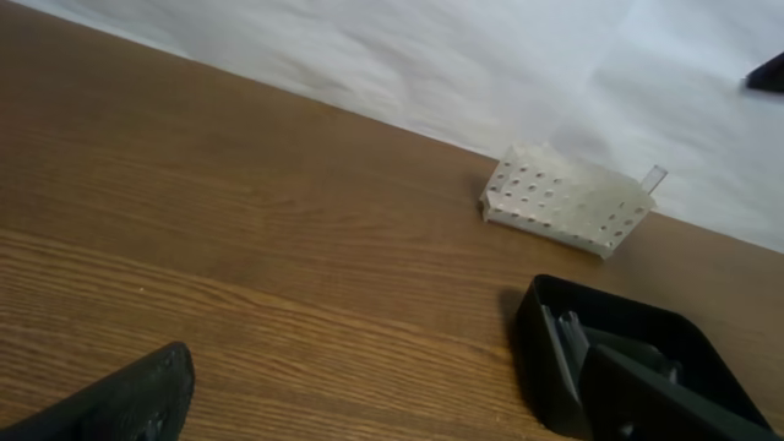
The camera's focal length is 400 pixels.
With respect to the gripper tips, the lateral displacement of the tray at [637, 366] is 0.054 meters right.
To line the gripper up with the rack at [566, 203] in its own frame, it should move 0.207 meters right and 0.116 meters down.
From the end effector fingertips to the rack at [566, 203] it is 0.436 meters.
